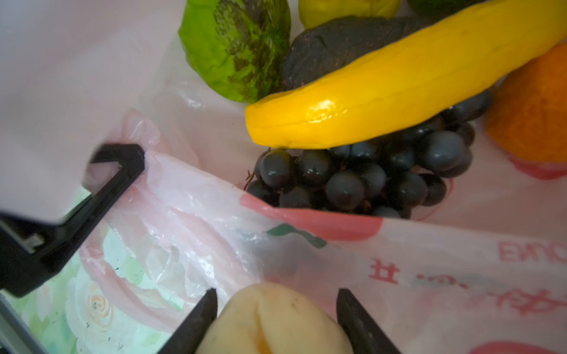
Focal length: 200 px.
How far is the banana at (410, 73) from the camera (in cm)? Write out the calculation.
Actual size ≈ 3.3 cm
Endpoints: (396, 42), (430, 117)
Size in the image = √((430 − 396)² + (117 − 42)²) = 82 px
Distance from the camera = focal length × actual size / size in the image = 200 × 3.3 / 82 = 8.0 cm
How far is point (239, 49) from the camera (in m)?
0.110
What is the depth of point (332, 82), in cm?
8.6
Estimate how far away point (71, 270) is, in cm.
23.3
